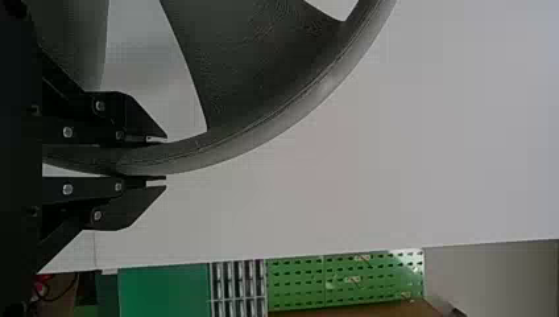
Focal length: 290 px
### distance from camera to point 500,110?
Options: 41.9cm | 24.7cm
41.9cm

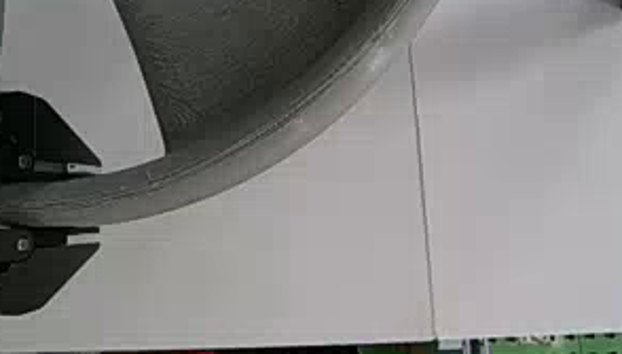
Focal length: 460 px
### distance from camera to point 434,215?
Options: 88.5cm | 41.1cm | 190.5cm | 409.7cm
41.1cm

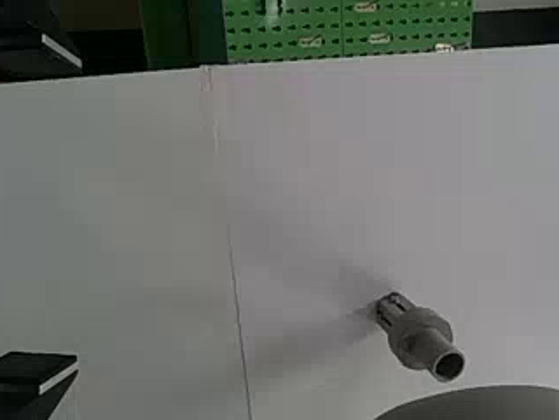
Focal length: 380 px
### distance from camera to point 357,95?
Options: 24.2cm | 42.1cm | 127.5cm | 73.3cm
42.1cm

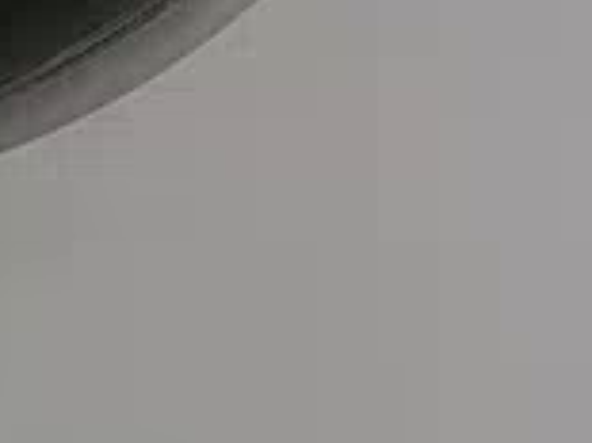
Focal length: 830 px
### distance from camera to point 66,162?
Options: 72.0cm | 140.1cm | 37.0cm
37.0cm

